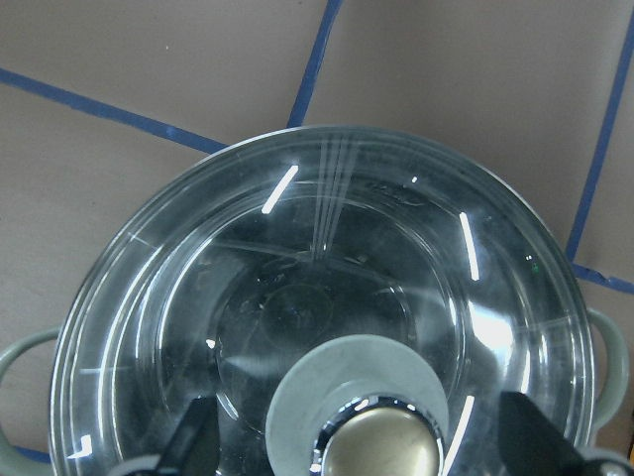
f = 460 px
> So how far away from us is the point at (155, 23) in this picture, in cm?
31.0 cm or so.
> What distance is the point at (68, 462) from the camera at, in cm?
18.8 cm or so.
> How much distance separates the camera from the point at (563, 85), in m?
Depth: 0.359 m.
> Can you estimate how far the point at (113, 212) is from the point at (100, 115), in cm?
Around 6.6 cm.
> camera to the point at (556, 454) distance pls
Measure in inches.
4.4 in.
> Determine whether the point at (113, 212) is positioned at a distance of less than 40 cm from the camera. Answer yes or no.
yes
